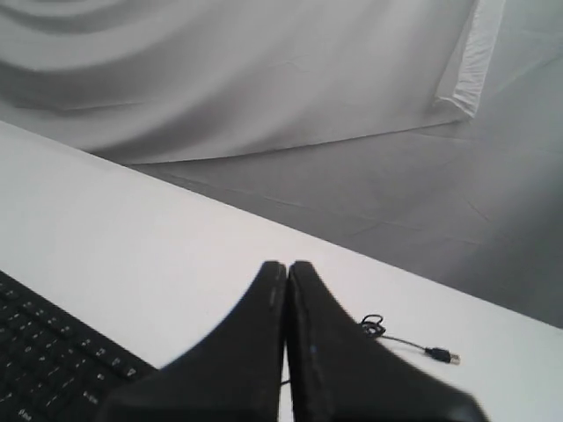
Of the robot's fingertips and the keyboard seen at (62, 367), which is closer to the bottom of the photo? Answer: The keyboard seen at (62, 367).
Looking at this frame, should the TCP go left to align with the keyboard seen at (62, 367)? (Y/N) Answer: Y.
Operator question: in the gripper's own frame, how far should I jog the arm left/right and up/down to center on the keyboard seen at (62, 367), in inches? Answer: Left: 7.3 in / down: 7.7 in.
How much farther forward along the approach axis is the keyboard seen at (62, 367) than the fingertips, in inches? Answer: 7.9 in.
